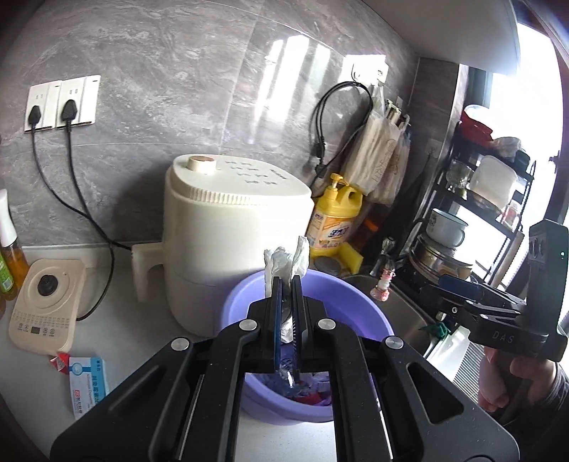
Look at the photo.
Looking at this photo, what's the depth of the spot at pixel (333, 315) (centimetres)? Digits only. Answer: 29.3
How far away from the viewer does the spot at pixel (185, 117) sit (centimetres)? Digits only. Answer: 33.3
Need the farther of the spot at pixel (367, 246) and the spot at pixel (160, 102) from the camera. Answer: spot at pixel (367, 246)
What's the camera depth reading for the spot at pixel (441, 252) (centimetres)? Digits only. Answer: 49.4
